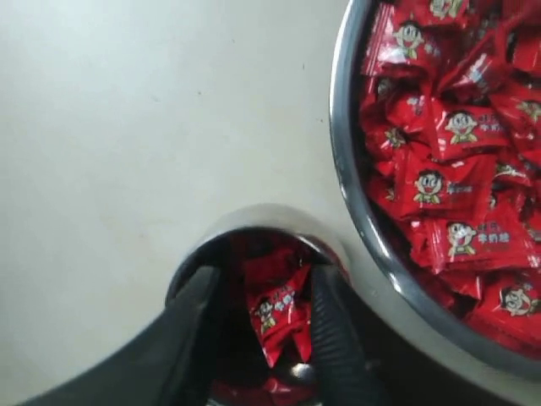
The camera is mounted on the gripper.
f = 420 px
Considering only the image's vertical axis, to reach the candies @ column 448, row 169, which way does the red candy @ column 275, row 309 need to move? up
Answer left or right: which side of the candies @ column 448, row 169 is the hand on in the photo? left
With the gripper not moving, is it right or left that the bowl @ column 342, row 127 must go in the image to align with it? left
